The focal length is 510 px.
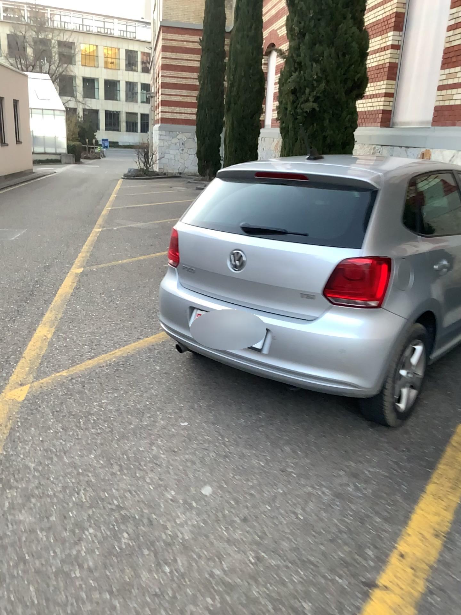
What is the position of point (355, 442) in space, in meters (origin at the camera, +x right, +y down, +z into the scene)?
(0.68, 0.76, 2.74)

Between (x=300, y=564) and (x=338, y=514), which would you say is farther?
(x=338, y=514)

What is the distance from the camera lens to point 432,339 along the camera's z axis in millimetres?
3025

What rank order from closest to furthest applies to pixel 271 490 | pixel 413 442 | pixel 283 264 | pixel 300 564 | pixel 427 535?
1. pixel 300 564
2. pixel 427 535
3. pixel 271 490
4. pixel 283 264
5. pixel 413 442

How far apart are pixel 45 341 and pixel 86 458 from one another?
1604 mm

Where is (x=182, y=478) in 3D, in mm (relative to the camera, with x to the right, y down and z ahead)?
(-220, 828, 2385)

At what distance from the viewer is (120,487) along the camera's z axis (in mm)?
2303

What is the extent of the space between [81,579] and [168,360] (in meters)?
1.94

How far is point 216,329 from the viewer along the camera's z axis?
2.83 metres

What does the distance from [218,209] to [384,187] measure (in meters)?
0.94

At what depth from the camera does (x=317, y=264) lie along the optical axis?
97.6 inches

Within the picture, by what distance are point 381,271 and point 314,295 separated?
35cm

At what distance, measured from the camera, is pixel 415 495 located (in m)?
2.30

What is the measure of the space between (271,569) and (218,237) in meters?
1.60

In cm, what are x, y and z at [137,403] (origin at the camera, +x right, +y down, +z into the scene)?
(-56, 62, 307)

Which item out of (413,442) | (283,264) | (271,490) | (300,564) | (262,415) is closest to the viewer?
(300,564)

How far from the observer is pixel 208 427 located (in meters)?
2.83

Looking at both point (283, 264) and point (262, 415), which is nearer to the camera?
point (283, 264)

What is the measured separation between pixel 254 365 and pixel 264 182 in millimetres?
1022

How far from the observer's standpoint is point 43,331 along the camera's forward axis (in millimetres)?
3928

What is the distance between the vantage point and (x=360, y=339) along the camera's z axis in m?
2.39

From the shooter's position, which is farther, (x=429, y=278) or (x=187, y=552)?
(x=429, y=278)

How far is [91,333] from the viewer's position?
13.3 feet
